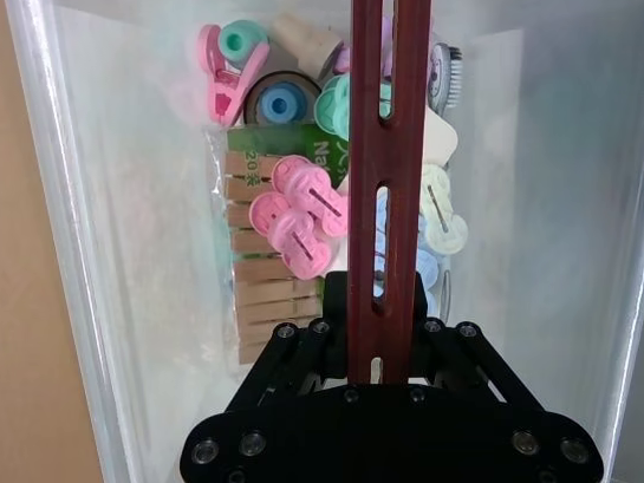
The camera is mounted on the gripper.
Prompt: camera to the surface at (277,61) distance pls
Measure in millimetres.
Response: 281 mm

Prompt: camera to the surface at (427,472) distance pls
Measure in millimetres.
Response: 102 mm

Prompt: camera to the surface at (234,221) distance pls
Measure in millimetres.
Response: 267 mm

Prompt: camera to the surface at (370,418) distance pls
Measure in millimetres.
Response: 115 mm

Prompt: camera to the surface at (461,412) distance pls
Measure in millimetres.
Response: 116 mm

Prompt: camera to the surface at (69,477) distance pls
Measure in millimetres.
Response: 394 mm

